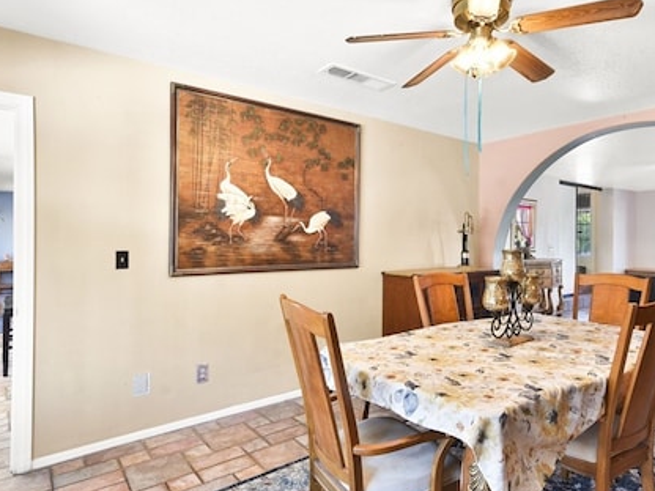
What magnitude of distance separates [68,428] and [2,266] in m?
8.40

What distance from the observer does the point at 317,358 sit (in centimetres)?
145

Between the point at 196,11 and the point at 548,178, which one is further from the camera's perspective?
the point at 548,178

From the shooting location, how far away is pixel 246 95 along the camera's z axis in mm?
3177

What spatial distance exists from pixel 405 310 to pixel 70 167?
100 inches

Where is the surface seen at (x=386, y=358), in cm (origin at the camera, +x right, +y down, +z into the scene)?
(25, 46, 181)

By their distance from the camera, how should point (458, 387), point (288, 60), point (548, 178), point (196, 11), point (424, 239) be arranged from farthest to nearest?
point (548, 178)
point (424, 239)
point (288, 60)
point (196, 11)
point (458, 387)

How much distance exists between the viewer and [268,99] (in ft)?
10.7

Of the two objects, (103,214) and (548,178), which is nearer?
(103,214)

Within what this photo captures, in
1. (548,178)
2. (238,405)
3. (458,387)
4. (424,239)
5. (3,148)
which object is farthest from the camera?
(548,178)

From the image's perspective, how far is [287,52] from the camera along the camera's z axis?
260cm

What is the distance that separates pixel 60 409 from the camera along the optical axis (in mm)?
2656

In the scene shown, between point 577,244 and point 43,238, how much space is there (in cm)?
877

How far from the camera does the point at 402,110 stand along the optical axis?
3.65 meters

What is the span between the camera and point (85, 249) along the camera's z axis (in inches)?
106

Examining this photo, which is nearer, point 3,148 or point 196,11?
point 196,11

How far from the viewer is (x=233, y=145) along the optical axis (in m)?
3.12

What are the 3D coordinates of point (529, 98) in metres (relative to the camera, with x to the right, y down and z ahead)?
(1.55, -1.13, 3.15)

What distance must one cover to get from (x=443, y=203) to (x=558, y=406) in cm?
320

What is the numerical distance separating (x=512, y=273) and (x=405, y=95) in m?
1.83

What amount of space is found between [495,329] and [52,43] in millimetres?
2843

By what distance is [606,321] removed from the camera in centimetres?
255

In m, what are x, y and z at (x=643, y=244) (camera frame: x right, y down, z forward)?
(6.79, -0.01, 8.68)
